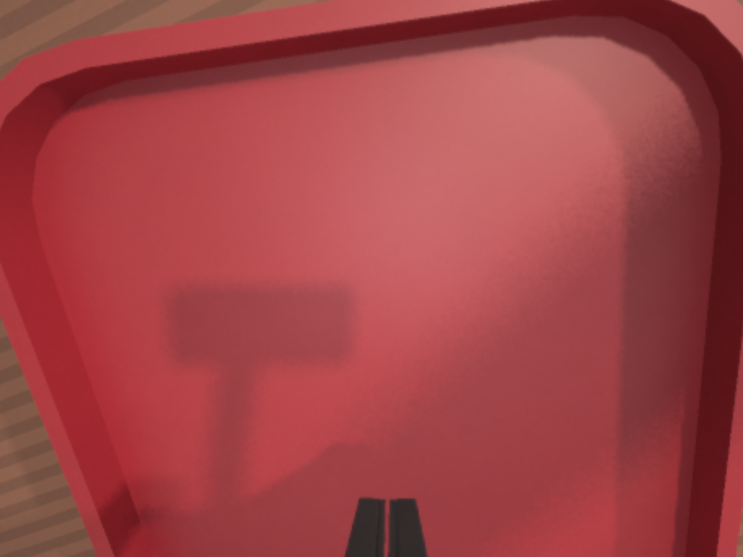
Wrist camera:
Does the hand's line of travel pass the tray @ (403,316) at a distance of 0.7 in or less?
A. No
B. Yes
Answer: A
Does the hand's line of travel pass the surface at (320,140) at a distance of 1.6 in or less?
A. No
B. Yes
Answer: A
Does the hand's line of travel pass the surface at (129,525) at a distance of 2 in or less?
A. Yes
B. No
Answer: B
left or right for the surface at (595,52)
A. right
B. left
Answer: A
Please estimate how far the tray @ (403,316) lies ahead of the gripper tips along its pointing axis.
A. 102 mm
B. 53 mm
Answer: B
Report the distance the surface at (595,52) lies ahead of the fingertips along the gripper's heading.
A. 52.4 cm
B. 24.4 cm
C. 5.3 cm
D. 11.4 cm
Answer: C
